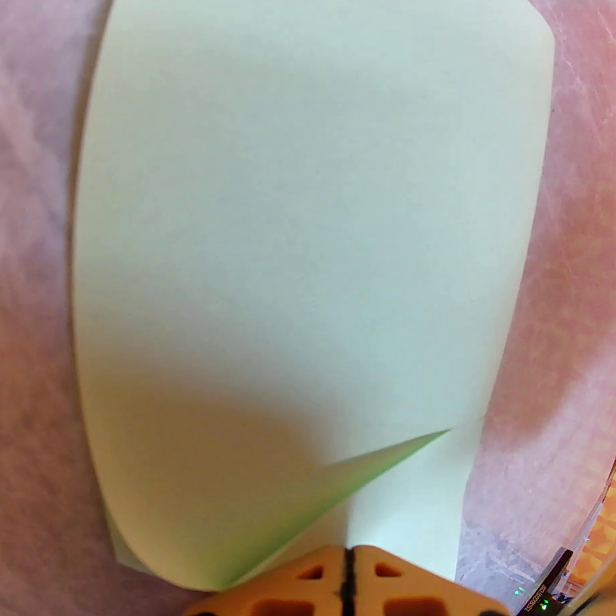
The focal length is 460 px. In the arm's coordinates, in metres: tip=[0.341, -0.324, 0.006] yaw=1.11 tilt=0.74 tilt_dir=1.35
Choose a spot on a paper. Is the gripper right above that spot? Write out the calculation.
Paper: at (312, 158)
Going straight down, the gripper lands at: (308, 538)
Offset right in the picture ≈ -0.006 m
Offset up in the picture ≈ 0.076 m
Picture right, in the arm's axes = (cos(yaw), sin(yaw)) = (cos(1.11), sin(1.11)) = (0.445, 0.896)
Picture up, in the arm's axes = (-sin(yaw), cos(yaw)) = (-0.896, 0.445)
Move = offset right × picture right + offset up × picture up = -0.006 × (0.445, 0.896) + 0.076 × (-0.896, 0.445) = (-0.071, 0.028) m
Target = tip + move = (0.341, -0.324) + (-0.071, 0.028) = (0.270, -0.296) m
Length of the move = √((-0.071)² + 0.028²) = 0.076 m
Lined up (within 0.02 m)? 0.076 ≥ 0.02, so no
